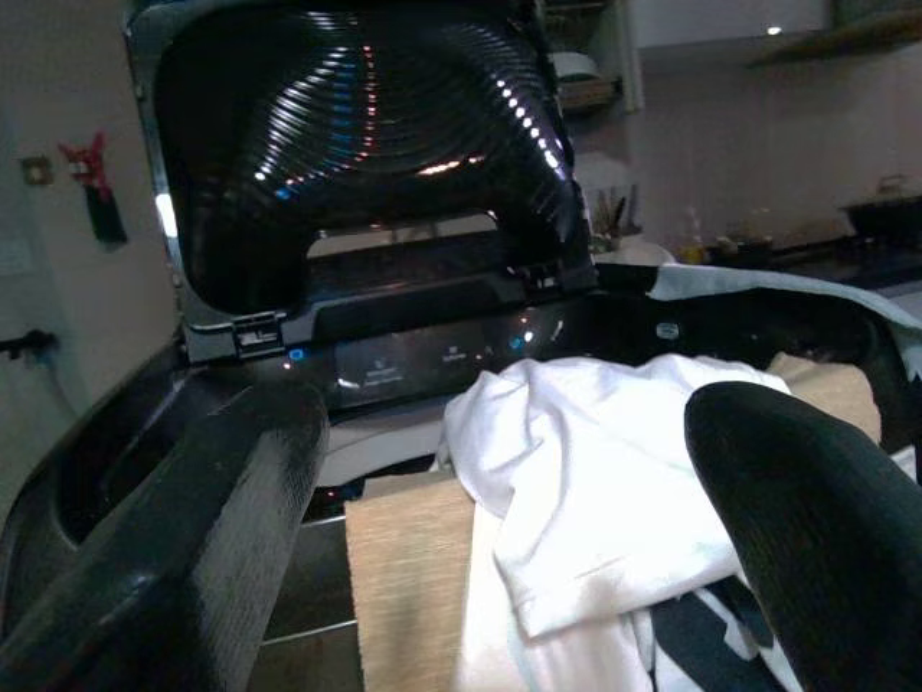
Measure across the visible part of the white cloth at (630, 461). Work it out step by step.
True span: about 12.1 cm
Edge pixels: (601, 362), (670, 595)
Span in pixels = sqrt((670 - 601)^2 + (595 - 362)^2) = 243 px
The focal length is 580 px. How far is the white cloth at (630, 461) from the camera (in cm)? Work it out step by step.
Distance = focal length * true span / span in pixels = 580 * 12.1 / 243 = 28.9 cm
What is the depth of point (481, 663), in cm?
26.1
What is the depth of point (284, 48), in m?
0.578
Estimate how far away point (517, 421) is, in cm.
28.6
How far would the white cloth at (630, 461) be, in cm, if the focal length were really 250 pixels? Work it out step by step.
Distance = focal length * true span / span in pixels = 250 * 12.1 / 243 = 12.4 cm
